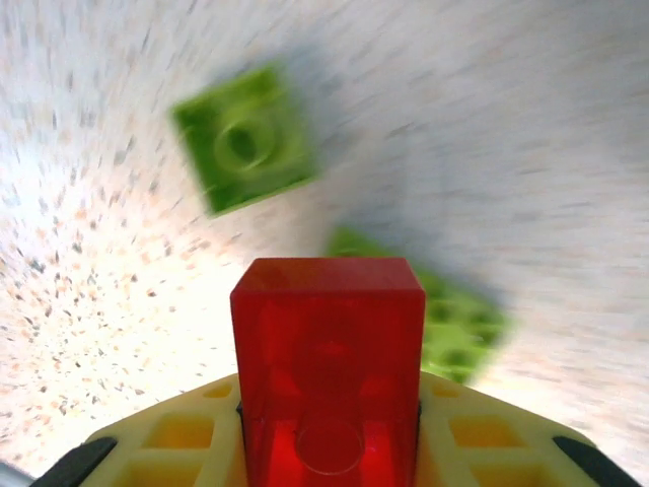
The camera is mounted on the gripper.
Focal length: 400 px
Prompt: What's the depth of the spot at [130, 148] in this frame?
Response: approx. 13.1 centimetres

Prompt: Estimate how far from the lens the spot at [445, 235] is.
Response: approx. 12.8 centimetres

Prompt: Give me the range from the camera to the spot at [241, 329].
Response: approx. 6.6 centimetres

